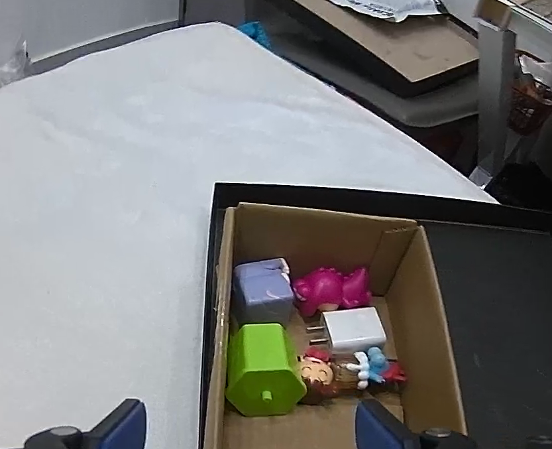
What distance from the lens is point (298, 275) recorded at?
40.3cm

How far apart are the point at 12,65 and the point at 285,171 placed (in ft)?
4.031

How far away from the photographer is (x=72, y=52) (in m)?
1.542

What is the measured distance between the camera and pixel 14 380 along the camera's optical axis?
1.103ft

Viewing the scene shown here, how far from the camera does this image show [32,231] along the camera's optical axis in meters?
0.452

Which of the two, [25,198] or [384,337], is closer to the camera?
[384,337]

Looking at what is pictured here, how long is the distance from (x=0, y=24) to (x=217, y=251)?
4.518 ft

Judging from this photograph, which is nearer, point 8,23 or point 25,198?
point 25,198

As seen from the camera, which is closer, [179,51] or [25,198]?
[25,198]

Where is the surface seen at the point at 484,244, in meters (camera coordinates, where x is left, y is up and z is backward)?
(-0.227, -0.017, -0.506)

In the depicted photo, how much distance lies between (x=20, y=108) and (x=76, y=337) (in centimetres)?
40.1

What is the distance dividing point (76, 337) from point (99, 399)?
0.062m

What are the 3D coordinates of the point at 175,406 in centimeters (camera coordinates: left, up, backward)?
(7.4, -13.3, -34.2)

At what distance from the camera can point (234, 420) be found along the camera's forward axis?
0.331m

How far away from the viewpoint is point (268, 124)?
0.621 metres

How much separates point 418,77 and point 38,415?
74.9 centimetres

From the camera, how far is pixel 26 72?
1.380m

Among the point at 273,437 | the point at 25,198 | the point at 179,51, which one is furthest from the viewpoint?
the point at 179,51

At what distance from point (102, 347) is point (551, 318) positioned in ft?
1.421

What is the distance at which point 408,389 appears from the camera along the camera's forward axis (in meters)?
0.351

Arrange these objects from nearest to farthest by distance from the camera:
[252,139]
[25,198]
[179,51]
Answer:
1. [25,198]
2. [252,139]
3. [179,51]

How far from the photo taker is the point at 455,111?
0.788 meters

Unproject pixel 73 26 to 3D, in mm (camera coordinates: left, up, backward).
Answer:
(674, 698, -1501)
